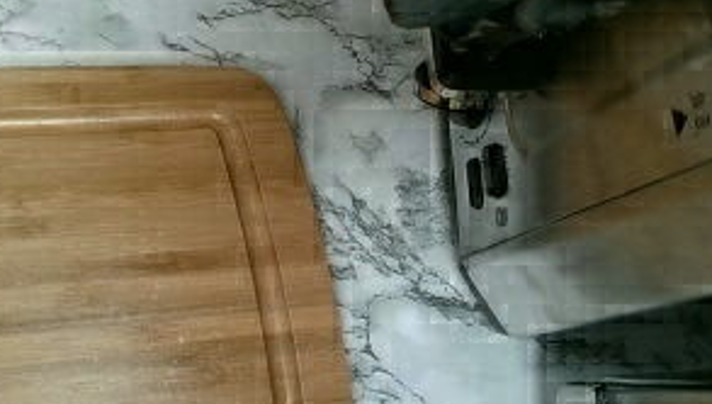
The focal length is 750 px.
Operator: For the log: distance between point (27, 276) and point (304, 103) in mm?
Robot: Approximately 115mm.
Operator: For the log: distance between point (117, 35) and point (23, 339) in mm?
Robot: Approximately 114mm.
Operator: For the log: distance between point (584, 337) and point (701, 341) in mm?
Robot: Approximately 49mm.
